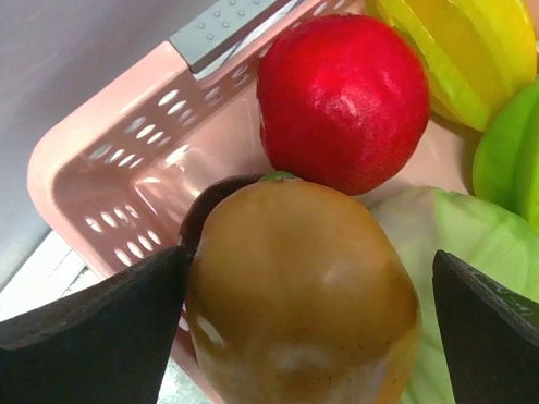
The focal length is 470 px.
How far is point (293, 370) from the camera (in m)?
0.115
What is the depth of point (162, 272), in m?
0.129
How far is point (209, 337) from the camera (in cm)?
12.2
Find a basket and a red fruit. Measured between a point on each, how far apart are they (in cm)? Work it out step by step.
Basket: pixel (160, 136), depth ≈ 19.3 cm
Red fruit: pixel (343, 87), depth ≈ 17.0 cm
Difference in the image plane ≈ 7.6 cm
Depth difference = 19.3 - 17.0 = 2.3 cm
Straight-line distance = √(difference in the image plane² + depth difference²) = √(7.6² + 2.3²) = 7.9 cm
